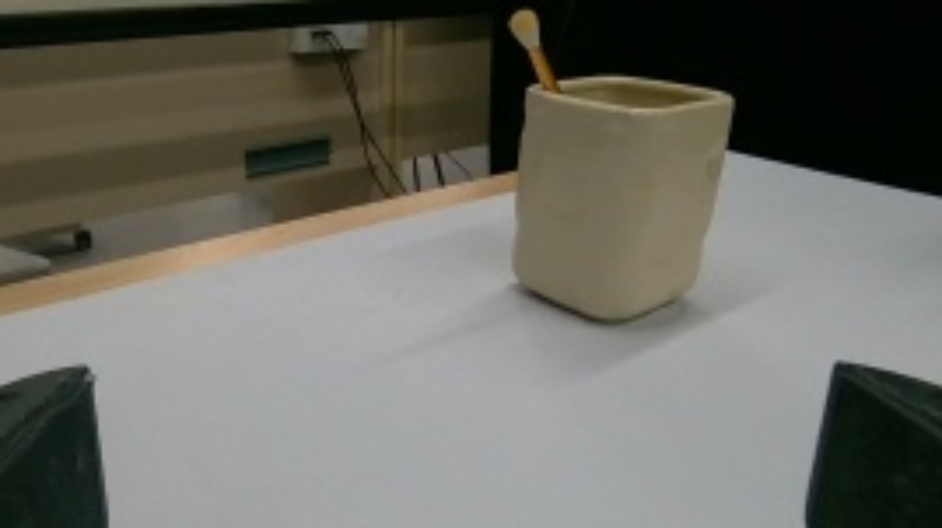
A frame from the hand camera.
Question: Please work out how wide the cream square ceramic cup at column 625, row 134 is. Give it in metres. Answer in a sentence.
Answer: In reality, the cream square ceramic cup at column 625, row 134 is 0.097m wide.

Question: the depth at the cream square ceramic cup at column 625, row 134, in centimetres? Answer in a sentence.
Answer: The camera sees the cream square ceramic cup at column 625, row 134 at a depth of 33.7cm.

